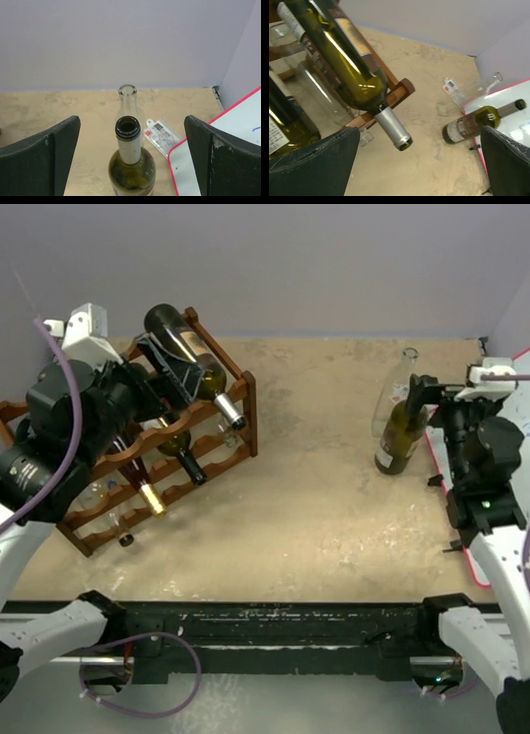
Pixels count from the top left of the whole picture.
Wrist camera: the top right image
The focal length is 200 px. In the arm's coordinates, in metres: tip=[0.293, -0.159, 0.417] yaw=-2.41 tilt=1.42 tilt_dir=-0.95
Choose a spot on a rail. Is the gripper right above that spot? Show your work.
Rail: at (397, 92)
Where the gripper would land: (319, 190)
Offset right in the image ≈ 0.042 m
Offset up in the image ≈ 0.125 m
Image right, in the arm's axes = (cos(yaw), sin(yaw)) = (cos(-2.41), sin(-2.41)) = (-0.744, -0.668)
Image up, in the arm's axes = (-sin(yaw), cos(yaw)) = (0.668, -0.744)
Move = offset right × image right + offset up × image up = 0.042 × (-0.744, -0.668) + 0.125 × (0.668, -0.744) = (0.052, -0.121) m
Goal = tip + move = (0.293, -0.159) + (0.052, -0.121) = (0.345, -0.280) m
Distance to move = √(0.052² + (-0.121)²) = 0.132 m
Lined up (within 0.02 m)? 0.132 ≥ 0.02, so no
